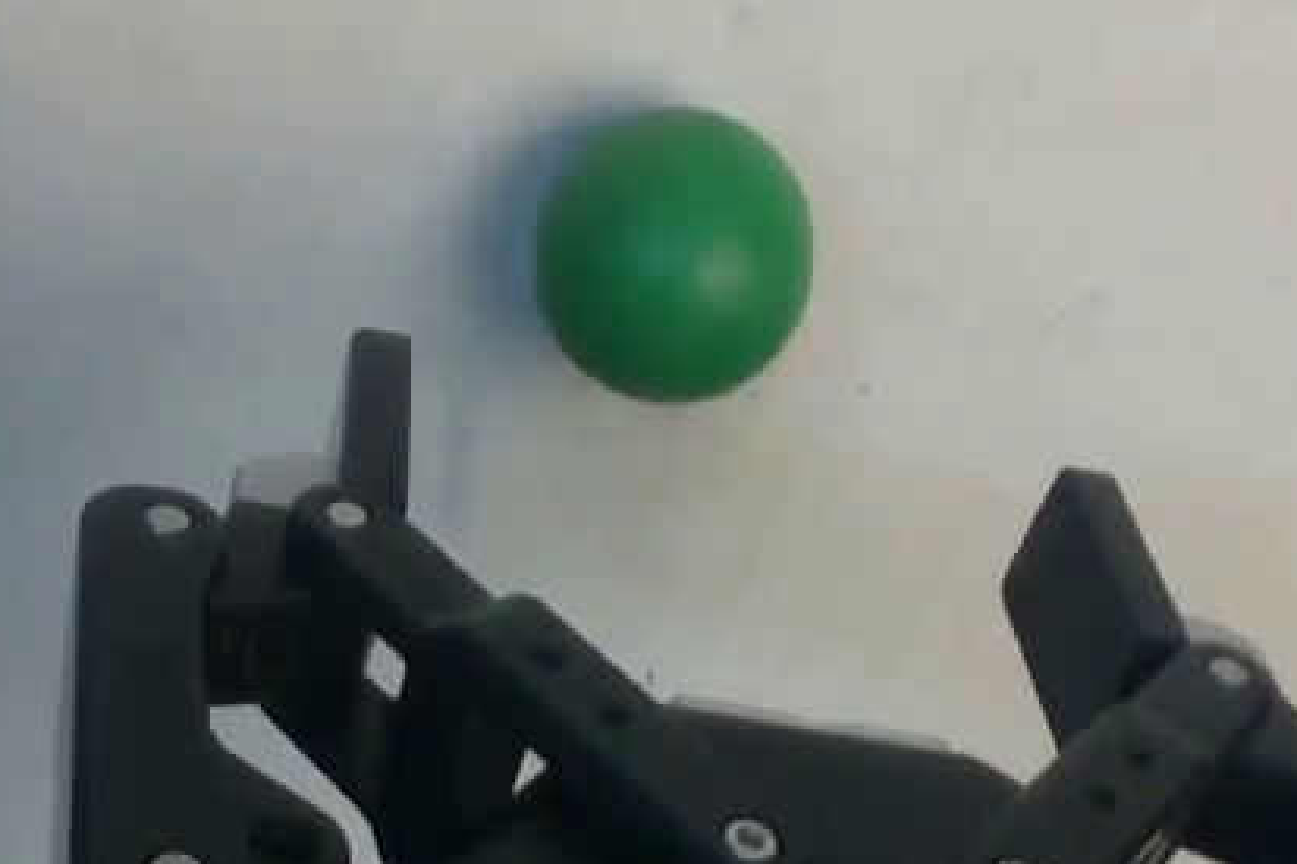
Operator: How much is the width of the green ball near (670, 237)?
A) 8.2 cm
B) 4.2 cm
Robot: B)
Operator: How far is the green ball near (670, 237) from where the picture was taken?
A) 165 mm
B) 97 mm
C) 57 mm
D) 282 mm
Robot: D)
